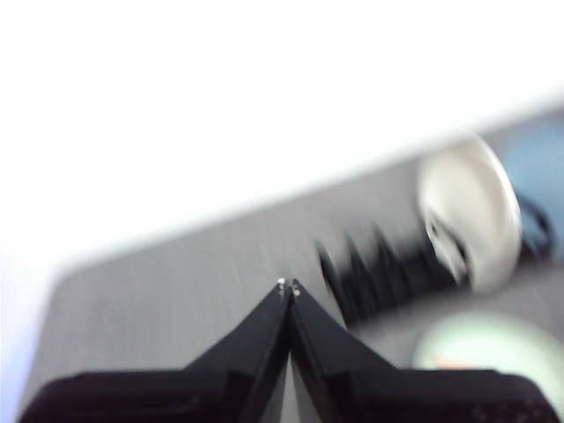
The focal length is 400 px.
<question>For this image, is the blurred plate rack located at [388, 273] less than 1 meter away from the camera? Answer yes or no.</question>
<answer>Yes.</answer>
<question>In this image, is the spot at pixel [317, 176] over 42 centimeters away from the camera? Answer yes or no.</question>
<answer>Yes.</answer>
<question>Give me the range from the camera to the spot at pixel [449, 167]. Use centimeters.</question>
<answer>~63.5 centimeters.</answer>
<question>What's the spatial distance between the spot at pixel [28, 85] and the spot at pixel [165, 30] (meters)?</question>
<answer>~0.246 meters.</answer>
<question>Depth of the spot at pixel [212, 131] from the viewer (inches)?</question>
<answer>~31.5 inches.</answer>
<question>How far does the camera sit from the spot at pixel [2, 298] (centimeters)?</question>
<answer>~83.5 centimeters.</answer>
